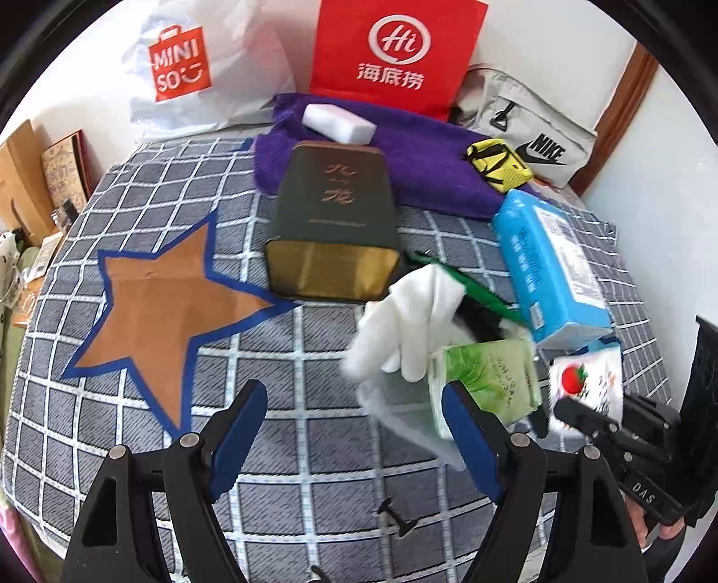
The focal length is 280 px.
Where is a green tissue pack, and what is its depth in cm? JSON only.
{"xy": [485, 381], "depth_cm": 14.1}
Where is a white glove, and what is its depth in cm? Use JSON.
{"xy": [413, 310], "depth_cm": 15.8}
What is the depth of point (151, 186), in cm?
22.4
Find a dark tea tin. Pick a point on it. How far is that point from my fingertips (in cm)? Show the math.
Where the fingertips would meet: pixel (354, 383), depth ≈ 13.1 cm
Dark tea tin: pixel (332, 224), depth ≈ 15.0 cm
Forward = object depth - fingertip depth = 15.0 - 13.1 = 1.9 cm
Right of the fingertips ≈ -1.2 cm
Down from the fingertips ≈ -8.4 cm
Total distance = √(forward² + right² + down²) = √(1.9² + (-1.2)² + (-8.4)²) = 8.7 cm
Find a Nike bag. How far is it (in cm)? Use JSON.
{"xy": [534, 135], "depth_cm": 33.8}
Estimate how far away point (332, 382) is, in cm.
16.8
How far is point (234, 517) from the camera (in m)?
0.12
